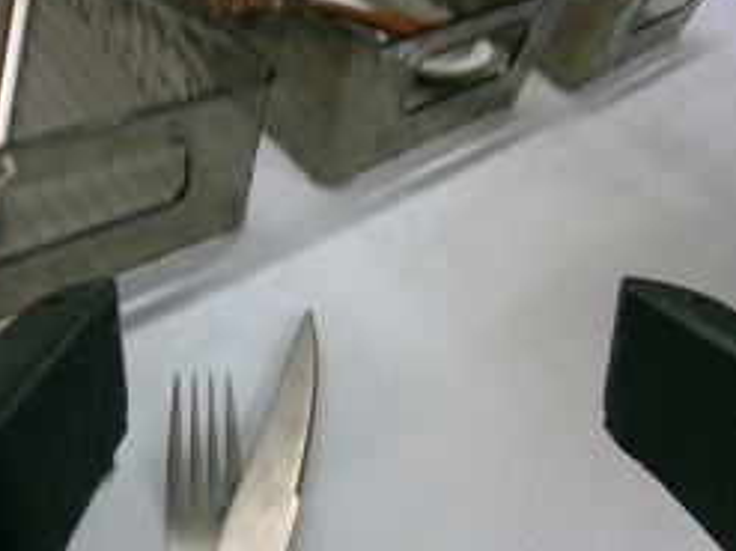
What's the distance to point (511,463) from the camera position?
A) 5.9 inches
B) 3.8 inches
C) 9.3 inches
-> C)
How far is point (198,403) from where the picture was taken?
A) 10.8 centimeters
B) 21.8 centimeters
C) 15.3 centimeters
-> B)
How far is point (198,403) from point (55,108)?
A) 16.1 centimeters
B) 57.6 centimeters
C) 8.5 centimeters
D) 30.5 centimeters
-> A)
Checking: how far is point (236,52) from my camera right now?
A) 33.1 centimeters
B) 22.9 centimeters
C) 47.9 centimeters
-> B)
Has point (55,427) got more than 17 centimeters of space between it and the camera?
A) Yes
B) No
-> B)
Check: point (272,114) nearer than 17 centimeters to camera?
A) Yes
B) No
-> B)
